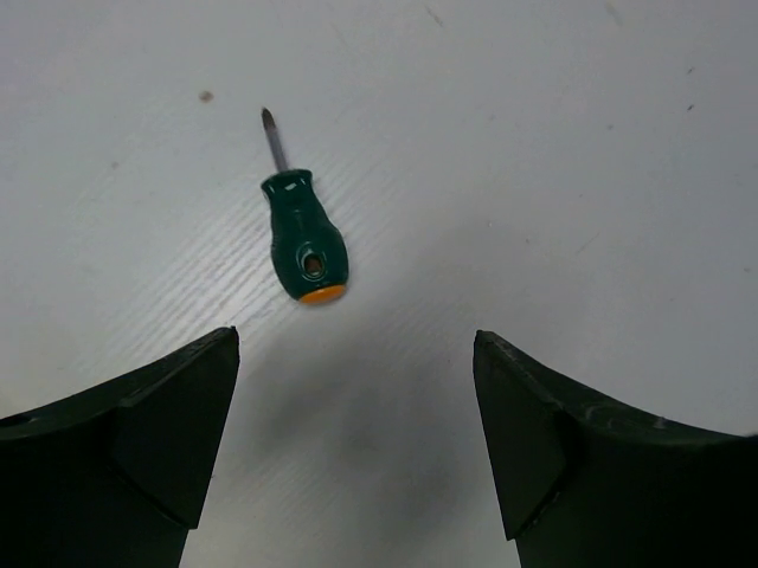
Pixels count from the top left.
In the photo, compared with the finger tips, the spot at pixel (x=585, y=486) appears lower.
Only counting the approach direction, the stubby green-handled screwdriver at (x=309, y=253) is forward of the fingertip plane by 57 millimeters.
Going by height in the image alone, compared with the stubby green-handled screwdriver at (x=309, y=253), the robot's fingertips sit lower.
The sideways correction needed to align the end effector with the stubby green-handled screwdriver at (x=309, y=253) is 21 millimeters left.
